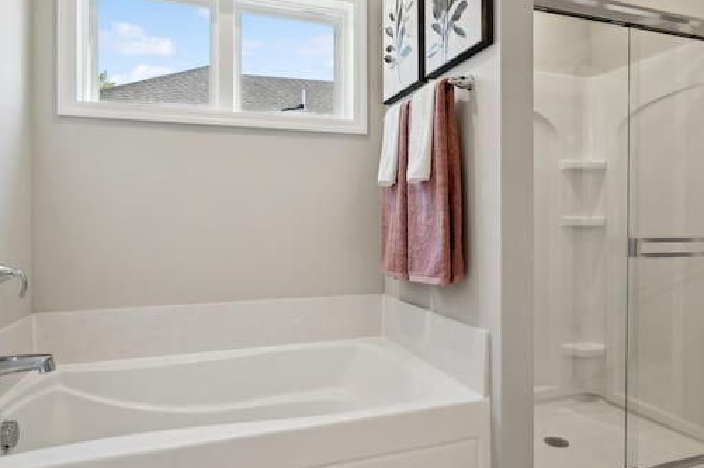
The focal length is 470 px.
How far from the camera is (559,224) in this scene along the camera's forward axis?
2230 mm

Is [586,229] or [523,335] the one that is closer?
[523,335]

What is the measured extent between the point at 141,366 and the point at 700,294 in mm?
2539

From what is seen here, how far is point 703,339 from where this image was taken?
216cm

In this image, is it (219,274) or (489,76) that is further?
(219,274)

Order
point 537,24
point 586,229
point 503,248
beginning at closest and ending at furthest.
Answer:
point 503,248 → point 537,24 → point 586,229

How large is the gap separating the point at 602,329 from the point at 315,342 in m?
1.39

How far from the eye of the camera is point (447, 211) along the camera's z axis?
1673mm

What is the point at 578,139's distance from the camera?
2.23m

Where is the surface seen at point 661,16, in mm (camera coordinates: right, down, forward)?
(1354, -955, 1986)

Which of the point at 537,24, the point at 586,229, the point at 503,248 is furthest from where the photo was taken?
the point at 586,229

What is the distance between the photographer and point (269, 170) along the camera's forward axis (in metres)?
2.27

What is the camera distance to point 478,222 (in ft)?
5.37

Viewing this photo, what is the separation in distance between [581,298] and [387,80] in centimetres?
143

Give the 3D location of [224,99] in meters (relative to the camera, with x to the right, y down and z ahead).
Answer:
(-0.62, -0.66, 2.30)

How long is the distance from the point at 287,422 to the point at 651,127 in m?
2.06

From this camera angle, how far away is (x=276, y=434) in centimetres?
134

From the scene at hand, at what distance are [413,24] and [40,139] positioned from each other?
1.65m

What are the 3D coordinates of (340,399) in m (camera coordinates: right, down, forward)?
(-0.05, 0.77, 2.20)

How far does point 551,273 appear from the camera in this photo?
7.30 ft

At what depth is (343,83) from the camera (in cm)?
249

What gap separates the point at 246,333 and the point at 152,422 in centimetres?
53
